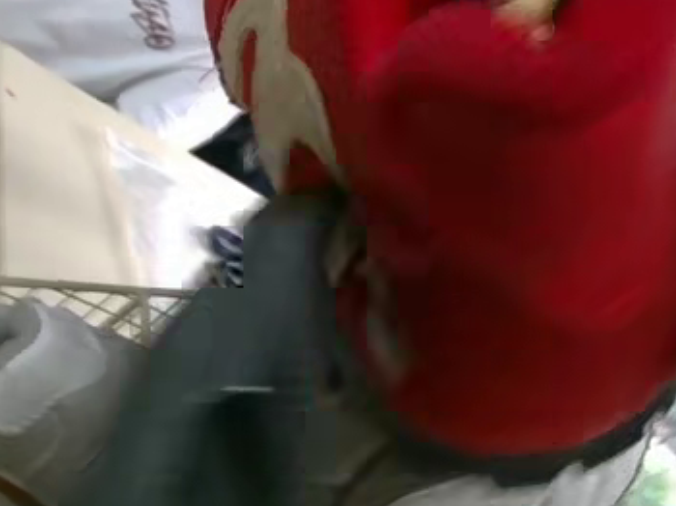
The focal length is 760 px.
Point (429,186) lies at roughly 7.2 cm from the camera.
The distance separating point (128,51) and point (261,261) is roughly 92.9 cm.
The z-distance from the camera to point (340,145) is 8.4 cm.
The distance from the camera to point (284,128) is 10.1 cm.
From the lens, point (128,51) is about 94.2 cm away.
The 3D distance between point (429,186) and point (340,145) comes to 1.6 cm.
